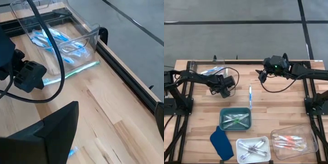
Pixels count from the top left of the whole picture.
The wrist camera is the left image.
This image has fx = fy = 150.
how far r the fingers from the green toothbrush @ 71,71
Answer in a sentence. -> The green toothbrush @ 71,71 sits 13.0 inches from the gripper's fingertips.
